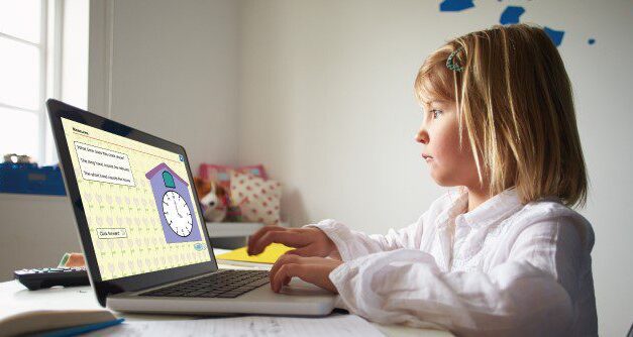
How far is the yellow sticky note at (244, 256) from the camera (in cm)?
96.9
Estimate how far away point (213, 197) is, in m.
2.34
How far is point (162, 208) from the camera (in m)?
0.53
